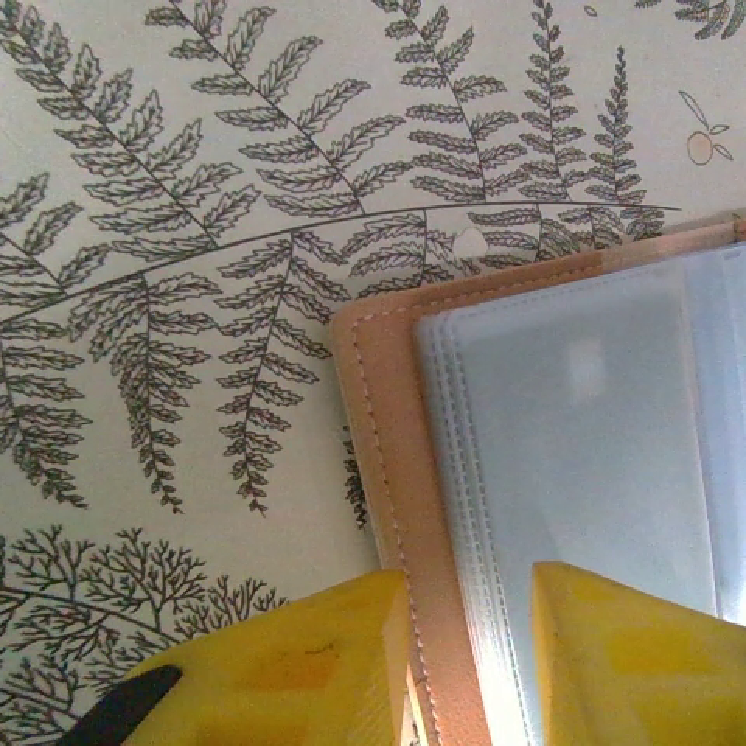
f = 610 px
Should the jaws be shifted right to match up with the card holder @ (656, 426)? True or false?
True
Distance from the end of the fingers to the fern-print cloth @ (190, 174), please. Reply in plain English.
Around 77 mm to the fern-print cloth.
In the end effector frame, what up/down move lines me up with the card holder @ (656, 426)? Reply in plain English.
Nudge it 9 mm up.
What's the distance to the card holder @ (656, 426) from the camera position? Reply in plain English.
The camera is 123 mm from the card holder @ (656, 426).
